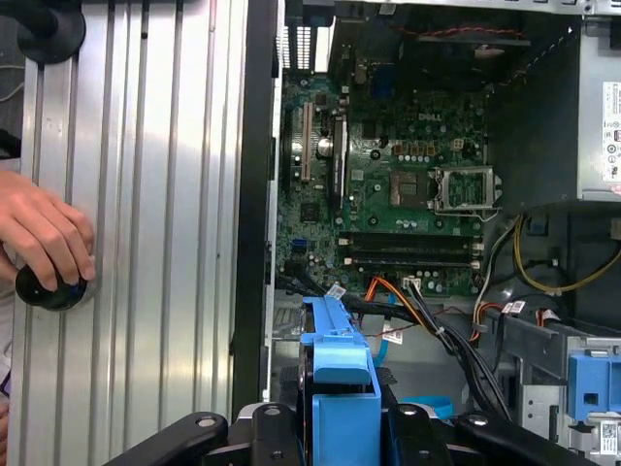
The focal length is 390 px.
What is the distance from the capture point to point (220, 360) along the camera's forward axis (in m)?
0.45

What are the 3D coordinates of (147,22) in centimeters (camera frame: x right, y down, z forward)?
(-19.3, -25.9, 46.0)

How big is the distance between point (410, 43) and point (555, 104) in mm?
137

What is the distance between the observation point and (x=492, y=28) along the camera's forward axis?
11.76 inches

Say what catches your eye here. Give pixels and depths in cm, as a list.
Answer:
- black knob (58, 298): 40.2 cm

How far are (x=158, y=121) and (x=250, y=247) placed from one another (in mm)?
265

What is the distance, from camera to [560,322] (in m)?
0.37

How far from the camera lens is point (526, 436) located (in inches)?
3.97

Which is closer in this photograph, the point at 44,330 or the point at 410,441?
the point at 410,441

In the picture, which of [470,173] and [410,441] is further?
[470,173]

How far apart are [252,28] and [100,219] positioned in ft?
0.98

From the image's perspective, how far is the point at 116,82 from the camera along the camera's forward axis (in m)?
0.45

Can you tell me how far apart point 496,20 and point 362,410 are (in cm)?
31.2

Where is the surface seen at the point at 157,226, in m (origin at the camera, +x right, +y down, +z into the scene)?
(-0.176, -0.012, 0.450)

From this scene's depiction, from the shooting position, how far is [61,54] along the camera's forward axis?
448 millimetres

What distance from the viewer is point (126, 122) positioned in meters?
0.45

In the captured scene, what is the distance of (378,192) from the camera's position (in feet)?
1.43

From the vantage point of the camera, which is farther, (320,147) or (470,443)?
(320,147)
